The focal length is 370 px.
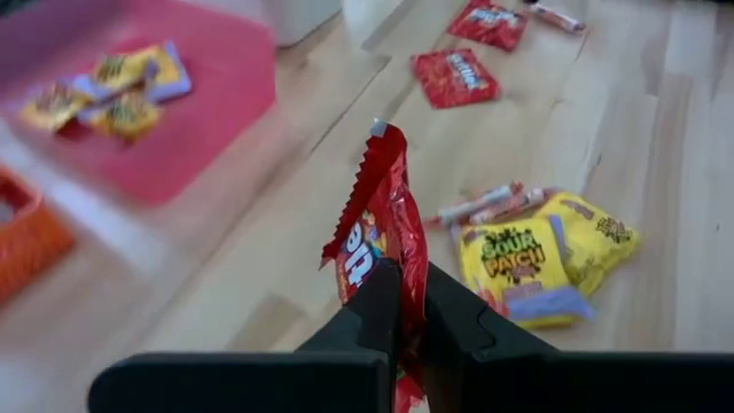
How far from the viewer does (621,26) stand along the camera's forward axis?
433 mm

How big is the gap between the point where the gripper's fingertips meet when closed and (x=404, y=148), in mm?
38

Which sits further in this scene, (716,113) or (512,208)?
(716,113)

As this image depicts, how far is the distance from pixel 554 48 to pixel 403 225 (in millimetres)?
410

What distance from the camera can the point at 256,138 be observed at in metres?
0.348

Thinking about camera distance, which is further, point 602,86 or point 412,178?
point 602,86

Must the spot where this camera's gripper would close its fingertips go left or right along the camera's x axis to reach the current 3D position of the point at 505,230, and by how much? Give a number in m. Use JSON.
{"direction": "right", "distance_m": 0.085}

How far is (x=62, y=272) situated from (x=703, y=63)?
2.065ft

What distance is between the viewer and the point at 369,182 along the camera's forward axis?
0.413 feet

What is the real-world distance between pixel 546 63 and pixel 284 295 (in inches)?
14.15

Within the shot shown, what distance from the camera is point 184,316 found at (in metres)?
0.254

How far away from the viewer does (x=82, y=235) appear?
29.3cm

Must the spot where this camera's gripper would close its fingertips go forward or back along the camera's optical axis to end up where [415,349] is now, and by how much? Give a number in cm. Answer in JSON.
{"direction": "back", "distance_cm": 2.3}

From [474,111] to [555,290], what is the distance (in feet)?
0.633

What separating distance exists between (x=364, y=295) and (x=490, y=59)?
0.397 m

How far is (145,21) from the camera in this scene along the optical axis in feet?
1.363

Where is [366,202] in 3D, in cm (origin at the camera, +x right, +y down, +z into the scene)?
(-0.1, -0.3, 12.8)

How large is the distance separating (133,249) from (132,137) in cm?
10.5

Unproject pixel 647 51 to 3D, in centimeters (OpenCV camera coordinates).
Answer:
(30.6, -17.6, 40.6)

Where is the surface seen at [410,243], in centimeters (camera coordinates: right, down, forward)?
(1.1, 0.9, 10.0)

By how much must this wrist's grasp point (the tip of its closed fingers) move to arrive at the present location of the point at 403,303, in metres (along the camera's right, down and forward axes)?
(-0.003, 0.002, -0.025)

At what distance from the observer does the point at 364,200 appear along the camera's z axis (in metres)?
0.129

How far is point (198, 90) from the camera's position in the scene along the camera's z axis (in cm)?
38.9

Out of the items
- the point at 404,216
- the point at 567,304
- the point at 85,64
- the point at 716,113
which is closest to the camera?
the point at 404,216

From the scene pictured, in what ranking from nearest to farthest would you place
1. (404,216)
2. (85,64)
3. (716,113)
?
(404,216) < (716,113) < (85,64)

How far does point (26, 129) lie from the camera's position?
0.340m

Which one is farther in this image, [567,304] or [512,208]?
[512,208]
